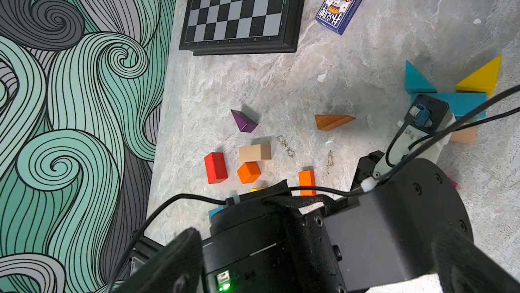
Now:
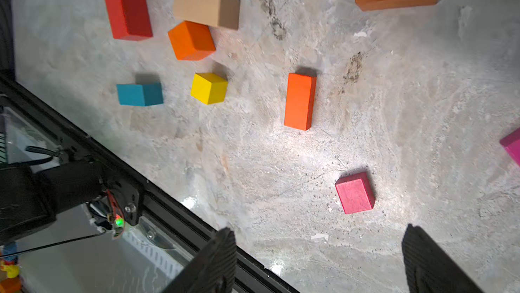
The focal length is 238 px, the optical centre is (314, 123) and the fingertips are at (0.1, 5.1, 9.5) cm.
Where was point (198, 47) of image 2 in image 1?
[252, 174]
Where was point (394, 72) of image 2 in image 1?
[349, 154]
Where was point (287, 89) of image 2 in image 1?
[299, 181]
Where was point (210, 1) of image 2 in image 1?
[256, 149]
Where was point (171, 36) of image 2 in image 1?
[238, 172]
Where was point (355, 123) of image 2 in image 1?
[339, 188]
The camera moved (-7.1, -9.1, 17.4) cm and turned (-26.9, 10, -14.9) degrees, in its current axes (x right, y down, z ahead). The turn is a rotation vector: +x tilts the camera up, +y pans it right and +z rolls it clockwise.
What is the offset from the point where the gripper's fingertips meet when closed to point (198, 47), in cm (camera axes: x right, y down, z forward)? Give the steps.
Match in image 1: (252, 174)
Lens distortion: small, but non-square pixels can throw off triangulation
Estimated depth ≈ 25.1 cm
Right of the camera ≈ -12.3 cm
Down from the camera ≈ -7.4 cm
From the fingertips = (right, down, depth) - fingertips = (-12.3, -7.4, 25.1) - (0.1, 5.1, 9.5) = (-12.4, -12.5, 15.6) cm
If I closed now, would that point be between the fingertips? no
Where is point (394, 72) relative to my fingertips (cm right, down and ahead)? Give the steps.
Match in image 1: (349, 154)
Lens distortion: small
Corrected for the turn = (349, 154) rotated by (26.9, -10, 14.9) degrees = (313, 43)
Shift in x = 313 - 394 = -81 px
Pixels from centre = 313 - 314 = -1 px
Depth = (focal length · move right - pixels from centre · move ahead) / shift = (238 · (-7.1) - (-1) · 17.4) / (-81) = (-1689.8 - (-17.4)) / (-81) = -1672.4 / (-81) = 20.6 cm
Right of the camera ≈ 6.9 cm
Down from the camera ≈ -4.1 cm
From the fingertips = (right, down, depth) - fingertips = (6.9, -4.1, 20.6) - (0.1, 5.1, 9.5) = (6.8, -9.2, 11.1) cm
If I closed now, would that point be between the fingertips? no
